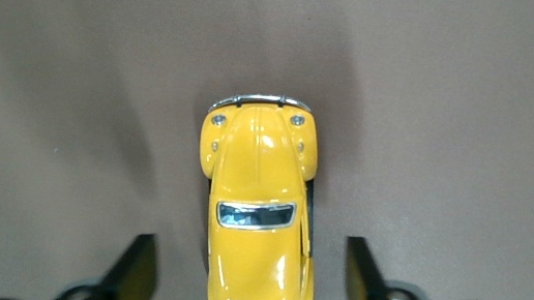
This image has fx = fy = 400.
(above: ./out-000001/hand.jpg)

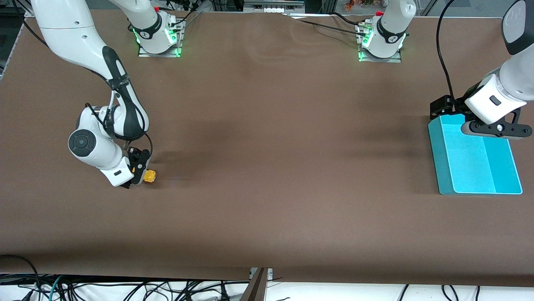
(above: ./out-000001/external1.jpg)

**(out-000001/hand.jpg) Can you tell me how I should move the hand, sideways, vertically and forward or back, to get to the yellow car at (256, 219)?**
0 cm right, 2 cm up, 2 cm back

